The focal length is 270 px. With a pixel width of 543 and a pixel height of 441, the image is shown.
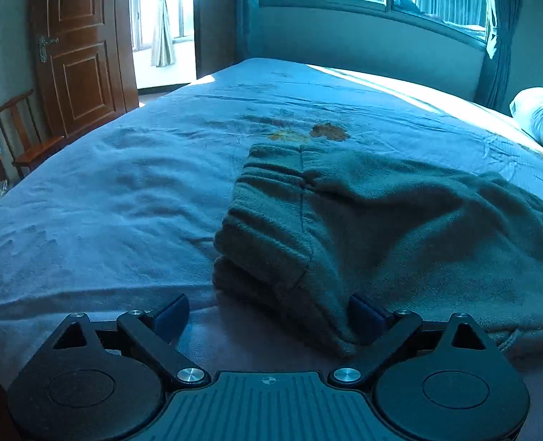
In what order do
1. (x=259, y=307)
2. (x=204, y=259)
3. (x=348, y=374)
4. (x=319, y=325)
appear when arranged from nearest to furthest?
1. (x=348, y=374)
2. (x=319, y=325)
3. (x=259, y=307)
4. (x=204, y=259)

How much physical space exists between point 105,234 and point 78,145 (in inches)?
9.36

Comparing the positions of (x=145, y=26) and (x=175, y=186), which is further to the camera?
(x=145, y=26)

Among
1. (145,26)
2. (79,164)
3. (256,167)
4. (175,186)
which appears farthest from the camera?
(145,26)

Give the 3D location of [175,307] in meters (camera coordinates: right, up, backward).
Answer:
(-0.046, -0.042, -0.118)

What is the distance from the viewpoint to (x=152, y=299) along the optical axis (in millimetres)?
135

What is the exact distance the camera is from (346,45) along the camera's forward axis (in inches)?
52.31

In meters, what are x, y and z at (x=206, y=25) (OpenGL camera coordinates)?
(-0.420, 1.293, -1.376)

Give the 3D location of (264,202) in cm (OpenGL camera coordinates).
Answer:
(-0.4, 0.9, -14.4)

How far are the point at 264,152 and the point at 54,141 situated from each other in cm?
171.2

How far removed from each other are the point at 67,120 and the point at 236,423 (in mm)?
2017

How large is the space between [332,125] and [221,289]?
337 millimetres

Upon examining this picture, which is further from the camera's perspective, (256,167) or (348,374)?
(256,167)

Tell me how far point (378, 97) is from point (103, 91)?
193.1cm

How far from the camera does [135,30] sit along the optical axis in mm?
2660

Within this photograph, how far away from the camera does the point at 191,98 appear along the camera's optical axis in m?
0.486

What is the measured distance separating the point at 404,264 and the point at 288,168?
0.101 metres

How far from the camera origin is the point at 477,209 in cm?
17.3

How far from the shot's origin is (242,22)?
122.7cm

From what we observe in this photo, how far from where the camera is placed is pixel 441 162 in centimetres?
31.4

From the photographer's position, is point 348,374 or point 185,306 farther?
point 185,306

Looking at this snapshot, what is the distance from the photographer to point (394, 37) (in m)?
1.238

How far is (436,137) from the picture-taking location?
0.393m
